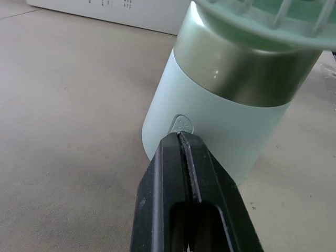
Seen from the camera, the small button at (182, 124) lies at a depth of 10.1 centimeters.
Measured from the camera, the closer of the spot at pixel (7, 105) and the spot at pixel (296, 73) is the spot at pixel (296, 73).
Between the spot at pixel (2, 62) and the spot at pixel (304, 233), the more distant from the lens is the spot at pixel (2, 62).
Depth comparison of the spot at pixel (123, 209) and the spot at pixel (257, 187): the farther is the spot at pixel (257, 187).
